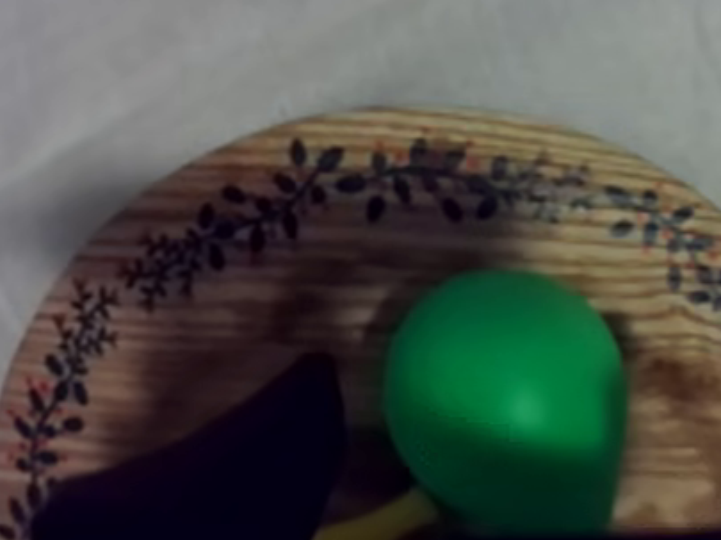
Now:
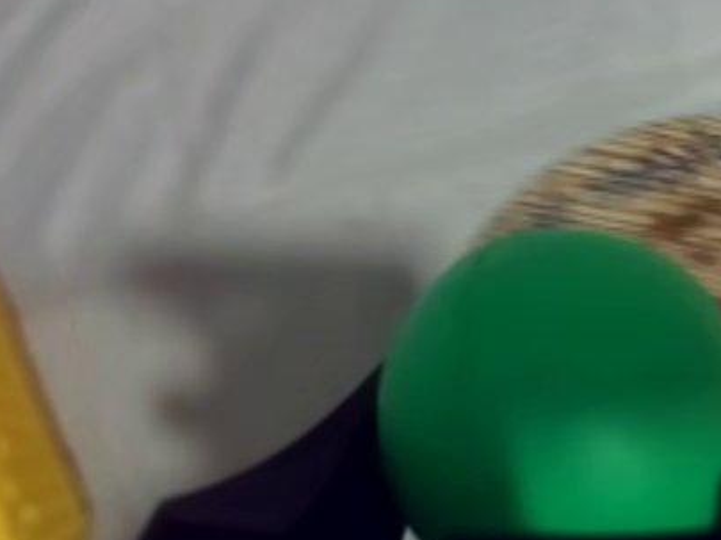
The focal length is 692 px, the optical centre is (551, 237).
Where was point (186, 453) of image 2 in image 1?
out of view
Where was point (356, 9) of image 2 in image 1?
out of view
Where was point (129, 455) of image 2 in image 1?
out of view
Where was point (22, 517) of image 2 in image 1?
out of view
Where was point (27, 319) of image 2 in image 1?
out of view
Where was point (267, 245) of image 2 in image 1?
out of view
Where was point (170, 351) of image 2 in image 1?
out of view
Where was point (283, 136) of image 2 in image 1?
out of view
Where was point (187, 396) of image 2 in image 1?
out of view
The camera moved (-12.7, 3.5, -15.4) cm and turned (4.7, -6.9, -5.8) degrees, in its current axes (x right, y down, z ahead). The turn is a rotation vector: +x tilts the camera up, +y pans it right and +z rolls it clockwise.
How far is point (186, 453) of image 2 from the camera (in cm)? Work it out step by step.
In image 1: out of view, so can't triangulate
Estimated depth ≈ 31.4 cm
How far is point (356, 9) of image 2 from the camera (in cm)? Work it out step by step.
In image 1: out of view, so can't triangulate
Estimated depth ≈ 36.1 cm
